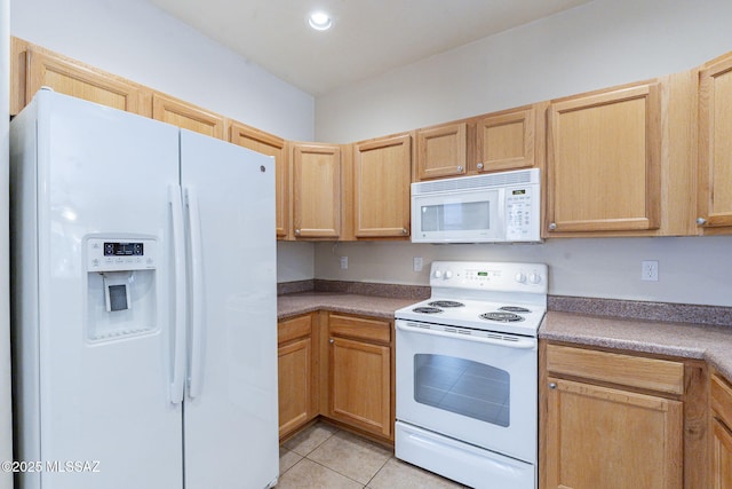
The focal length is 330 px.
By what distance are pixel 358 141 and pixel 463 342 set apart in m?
1.79

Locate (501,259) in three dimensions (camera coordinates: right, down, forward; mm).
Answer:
(934, 102, 2283)

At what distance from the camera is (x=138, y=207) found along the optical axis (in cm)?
117

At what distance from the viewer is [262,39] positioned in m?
2.29

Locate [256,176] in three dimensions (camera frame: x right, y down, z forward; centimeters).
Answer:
(-54, -33, 163)

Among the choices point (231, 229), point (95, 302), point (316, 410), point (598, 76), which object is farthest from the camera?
point (316, 410)

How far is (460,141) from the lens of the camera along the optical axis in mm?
2125

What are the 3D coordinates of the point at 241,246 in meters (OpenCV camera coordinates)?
(-0.58, 0.01, 1.54)

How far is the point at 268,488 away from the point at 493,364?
4.37 ft

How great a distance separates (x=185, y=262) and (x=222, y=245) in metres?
0.19

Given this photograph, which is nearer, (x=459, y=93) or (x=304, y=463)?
(x=304, y=463)

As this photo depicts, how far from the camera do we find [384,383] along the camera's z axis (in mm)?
2090

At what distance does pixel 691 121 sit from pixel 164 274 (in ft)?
7.79

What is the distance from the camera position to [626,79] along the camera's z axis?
6.14 feet

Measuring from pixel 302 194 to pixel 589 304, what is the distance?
80.8 inches

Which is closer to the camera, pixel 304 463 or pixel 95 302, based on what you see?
pixel 95 302

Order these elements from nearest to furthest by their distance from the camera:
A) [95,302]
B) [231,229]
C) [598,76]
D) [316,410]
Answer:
[95,302]
[231,229]
[598,76]
[316,410]

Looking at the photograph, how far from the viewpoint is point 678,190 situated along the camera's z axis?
1567 millimetres

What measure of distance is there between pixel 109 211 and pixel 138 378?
1.94ft

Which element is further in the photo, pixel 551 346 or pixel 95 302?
pixel 551 346

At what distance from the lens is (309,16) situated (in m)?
2.06

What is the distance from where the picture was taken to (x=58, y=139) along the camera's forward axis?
3.26 ft

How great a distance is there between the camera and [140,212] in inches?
46.1
